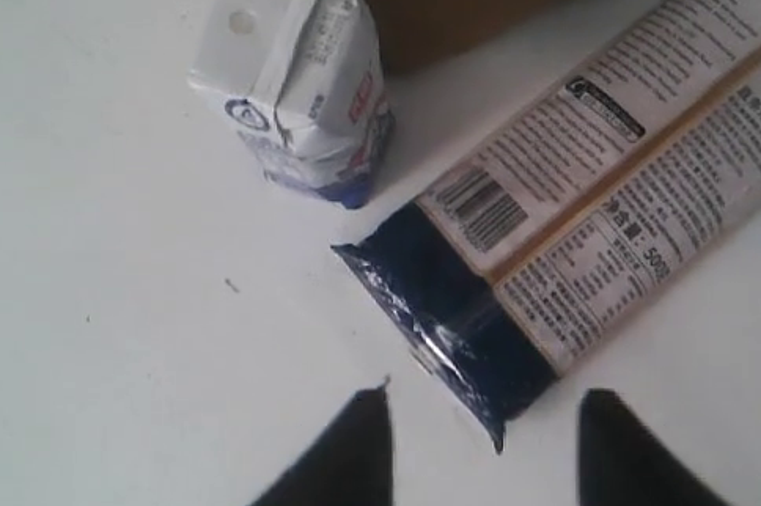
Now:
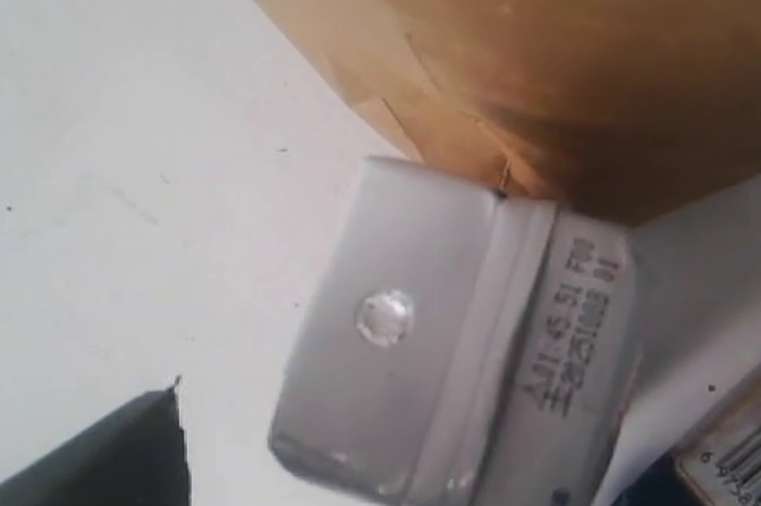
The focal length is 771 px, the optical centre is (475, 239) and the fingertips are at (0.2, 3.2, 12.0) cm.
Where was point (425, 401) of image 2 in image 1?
[260, 57]
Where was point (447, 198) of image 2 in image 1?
out of view
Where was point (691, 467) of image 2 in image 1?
[422, 199]
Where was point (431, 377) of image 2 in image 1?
[263, 48]
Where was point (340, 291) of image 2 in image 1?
[221, 10]
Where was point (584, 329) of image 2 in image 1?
[334, 30]
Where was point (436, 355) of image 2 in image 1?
[266, 38]
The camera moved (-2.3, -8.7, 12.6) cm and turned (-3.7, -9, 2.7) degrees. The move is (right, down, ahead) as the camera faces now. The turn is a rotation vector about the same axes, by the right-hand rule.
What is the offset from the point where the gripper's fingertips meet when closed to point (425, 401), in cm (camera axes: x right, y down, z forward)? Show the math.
Same point in image 1: (260, 57)
Lens distortion: small
Corrected for the turn = (260, 57) rotated by (3.7, 9, -2.7) degrees = (374, 18)
Parallax in y = 18 - 401 = -383 px
Pixels from centre = 18 - 239 = -221 px
Depth = (focal length * move down - pixels from centre * move ahead) / parallax = (771 * (-8.7) - (-221) * 12.6) / (-383) = (-6707.7 - (-2784.6)) / (-383) = -3923.1 / (-383) = 10.2 cm
Right of the camera = (x - centre x) * depth / focal length = (425 - 475) * 10.2 / 771 = -0.7 cm
Down from the camera = (y - centre y) * depth / focal length = (401 - 239) * 10.2 / 771 = 2.1 cm
Offset = (right, down, depth) - fingertips = (-0.7, 2.1, 10.2) - (0.2, 3.2, 12.0) = (-0.9, -1.1, -1.8) cm
Between the fingers? maybe
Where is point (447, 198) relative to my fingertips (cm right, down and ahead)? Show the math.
Same point in image 1: out of view, so can't triangulate
Estimated depth: about 10.6 cm
Right of the camera = (x - centre x) * depth / focal length = (447 - 475) * 10.6 / 771 = -0.4 cm
Down from the camera = (y - centre y) * depth / focal length = (198 - 239) * 10.6 / 771 = -0.6 cm
Offset = (right, down, depth) - fingertips = (-0.4, -0.6, 10.6) - (0.2, 3.2, 12.0) = (-0.6, -3.8, -1.4) cm
Between the fingers? no
